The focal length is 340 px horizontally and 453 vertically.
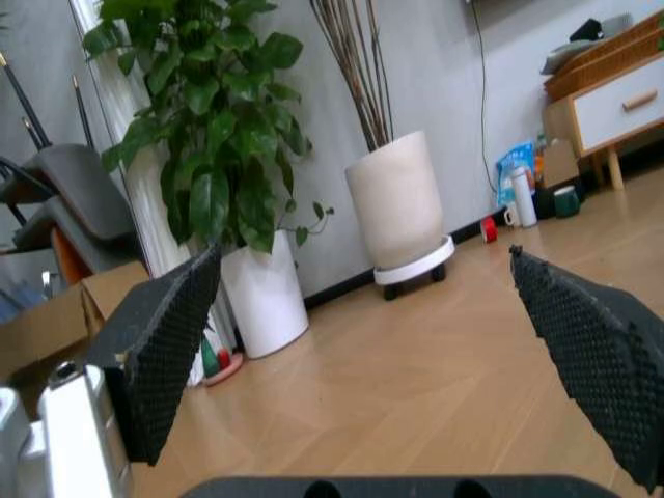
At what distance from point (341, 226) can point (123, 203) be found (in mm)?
1329

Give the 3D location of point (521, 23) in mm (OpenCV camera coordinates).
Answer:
(1047, -942, 1818)

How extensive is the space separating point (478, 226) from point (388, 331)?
38.71 inches

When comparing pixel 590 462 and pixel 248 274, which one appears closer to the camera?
pixel 590 462

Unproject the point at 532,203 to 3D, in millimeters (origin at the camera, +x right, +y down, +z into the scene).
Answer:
(992, -177, 1631)

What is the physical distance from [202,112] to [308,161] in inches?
30.81

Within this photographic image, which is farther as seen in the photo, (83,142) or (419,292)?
(83,142)

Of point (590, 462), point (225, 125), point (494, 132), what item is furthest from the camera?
point (494, 132)

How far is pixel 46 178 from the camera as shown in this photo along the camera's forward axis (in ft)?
5.894

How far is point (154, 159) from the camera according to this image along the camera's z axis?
1.649 meters

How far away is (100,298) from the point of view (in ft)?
4.754

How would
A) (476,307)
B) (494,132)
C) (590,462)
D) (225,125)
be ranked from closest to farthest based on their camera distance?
1. (590,462)
2. (476,307)
3. (225,125)
4. (494,132)

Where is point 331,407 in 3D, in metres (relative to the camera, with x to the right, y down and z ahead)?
(0.003, 0.333, 0.957)

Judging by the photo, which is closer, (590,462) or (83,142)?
(590,462)

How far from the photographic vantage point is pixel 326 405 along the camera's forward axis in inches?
38.76

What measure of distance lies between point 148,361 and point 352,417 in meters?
0.854

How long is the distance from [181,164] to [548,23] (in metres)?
1.993

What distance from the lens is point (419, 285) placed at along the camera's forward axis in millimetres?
1585

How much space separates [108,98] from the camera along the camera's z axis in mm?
1553

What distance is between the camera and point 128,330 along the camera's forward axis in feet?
0.258

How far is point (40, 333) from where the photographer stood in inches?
56.84

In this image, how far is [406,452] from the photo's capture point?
67.1 centimetres

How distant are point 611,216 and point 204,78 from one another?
1751mm
